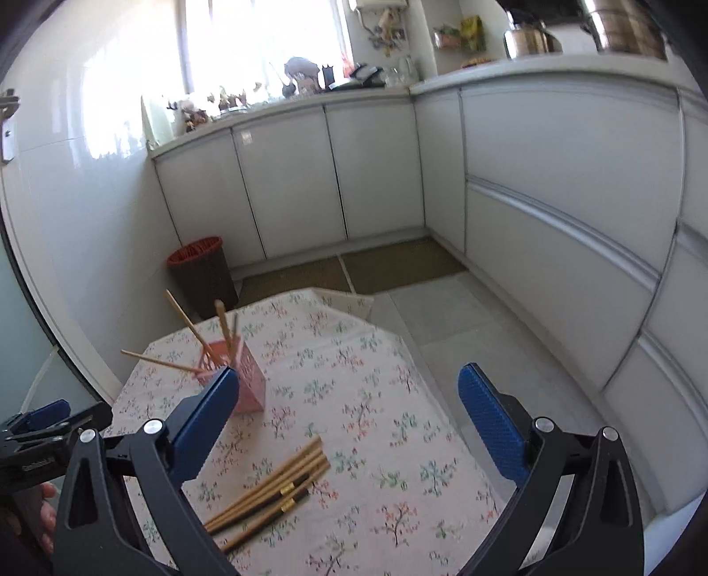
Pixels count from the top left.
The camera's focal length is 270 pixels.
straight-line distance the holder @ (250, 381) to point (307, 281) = 87 centimetres
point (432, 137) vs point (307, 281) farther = point (307, 281)
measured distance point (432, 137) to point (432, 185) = 22 centimetres
